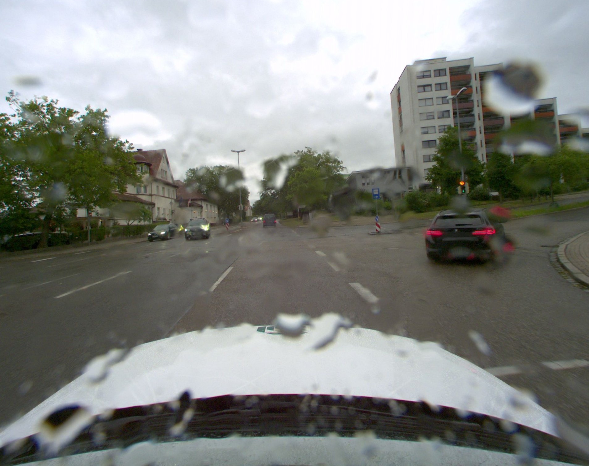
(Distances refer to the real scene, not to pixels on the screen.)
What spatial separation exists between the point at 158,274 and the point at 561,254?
11514 millimetres

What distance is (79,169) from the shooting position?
18.7 meters

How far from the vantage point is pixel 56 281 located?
26.7 feet

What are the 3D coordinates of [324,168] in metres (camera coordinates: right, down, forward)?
(7.17, -15.99, 74.36)

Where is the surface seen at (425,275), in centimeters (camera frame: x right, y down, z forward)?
(344, 108, 828)

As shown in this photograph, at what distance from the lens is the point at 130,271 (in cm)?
956

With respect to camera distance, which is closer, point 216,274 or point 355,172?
point 216,274

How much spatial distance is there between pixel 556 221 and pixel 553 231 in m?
6.16

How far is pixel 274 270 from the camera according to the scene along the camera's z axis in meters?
8.59

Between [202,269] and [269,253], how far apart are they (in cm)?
394

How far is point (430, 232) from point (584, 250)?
15.6ft

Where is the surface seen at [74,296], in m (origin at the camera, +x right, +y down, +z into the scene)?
(-4.71, 1.32, 6.23)

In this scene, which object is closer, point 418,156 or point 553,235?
point 553,235

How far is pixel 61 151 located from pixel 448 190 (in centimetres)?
3998

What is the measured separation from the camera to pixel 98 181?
76.7 ft

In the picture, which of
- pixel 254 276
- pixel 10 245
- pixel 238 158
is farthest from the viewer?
pixel 238 158

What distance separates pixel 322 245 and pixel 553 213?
76.1ft

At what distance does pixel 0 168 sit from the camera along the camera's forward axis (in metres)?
20.1

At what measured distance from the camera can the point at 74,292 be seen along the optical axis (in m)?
6.63

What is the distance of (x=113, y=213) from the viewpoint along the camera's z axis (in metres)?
29.9

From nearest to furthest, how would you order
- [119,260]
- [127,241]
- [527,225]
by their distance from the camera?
[119,260], [527,225], [127,241]

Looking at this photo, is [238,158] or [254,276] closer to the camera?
[254,276]

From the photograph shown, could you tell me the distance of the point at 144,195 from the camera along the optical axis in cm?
4480
